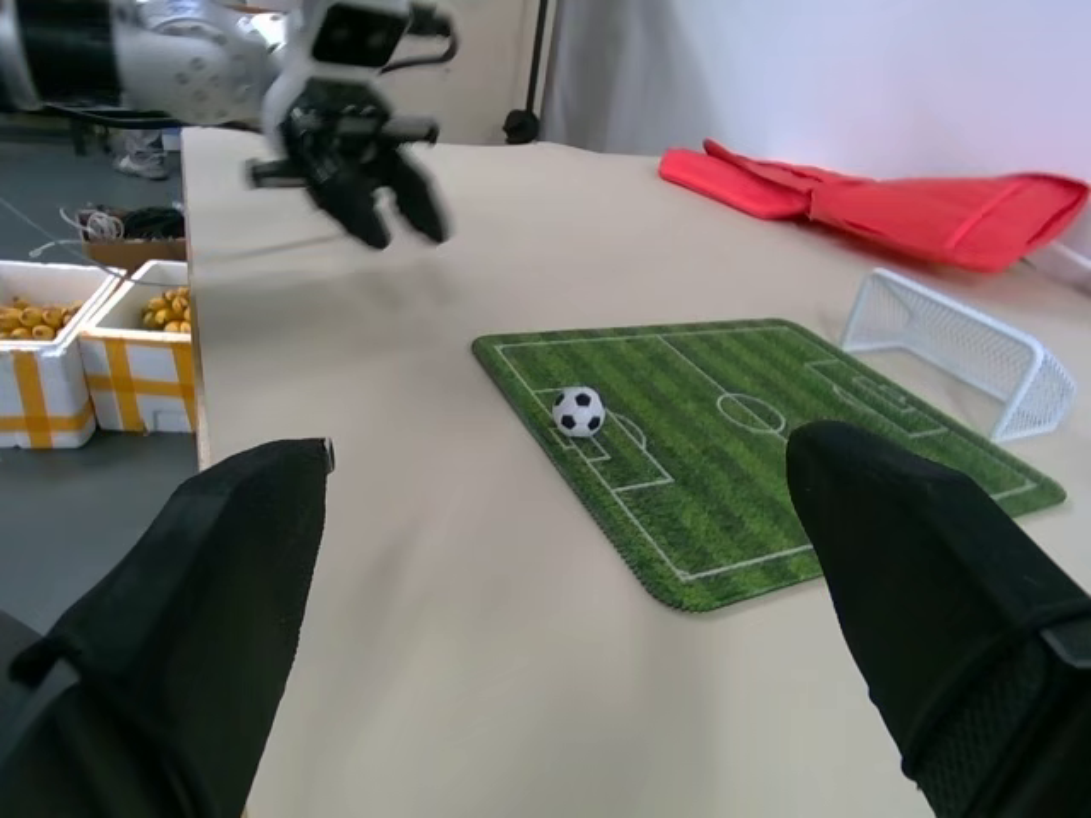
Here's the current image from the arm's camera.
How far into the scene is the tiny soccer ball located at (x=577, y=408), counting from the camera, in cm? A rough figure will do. 29 centimeters, roughly.
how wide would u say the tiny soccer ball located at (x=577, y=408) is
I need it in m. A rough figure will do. Somewhere near 0.02 meters.
